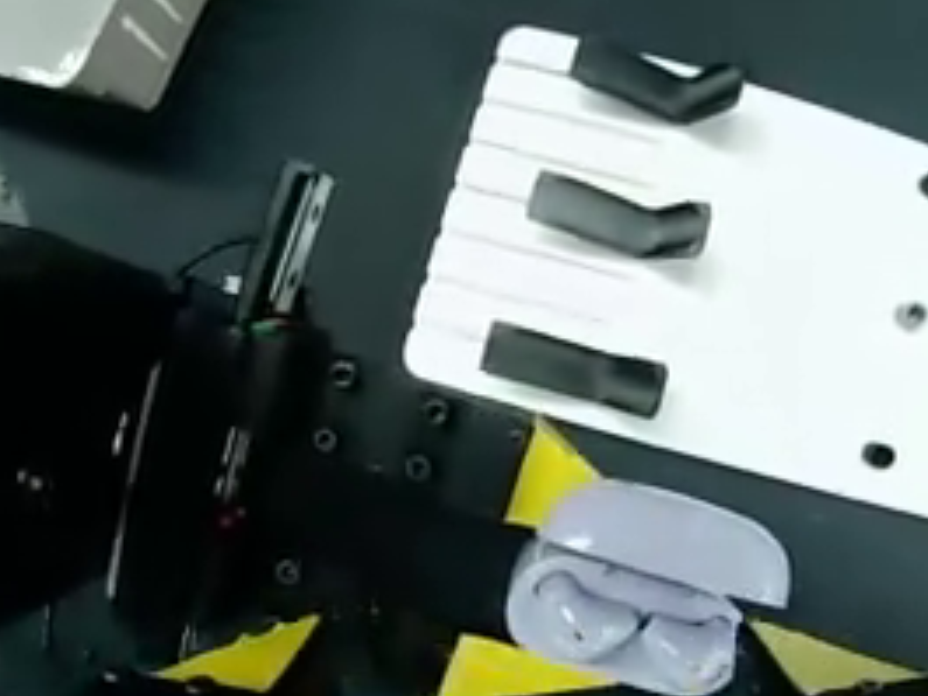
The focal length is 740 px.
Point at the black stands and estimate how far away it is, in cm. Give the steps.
Location: (614, 218)
Edge pixels: (531, 201), (703, 238)
Apparent size = √((703 − 531)² + (238 − 201)²) = 176 px
True size ≈ 6.6 cm
Distance = focal length × true size / apparent size = 740 × 6.6 / 176 = 27.8 cm
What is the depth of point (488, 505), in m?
0.142
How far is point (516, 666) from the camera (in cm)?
14.3
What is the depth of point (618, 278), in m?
0.298
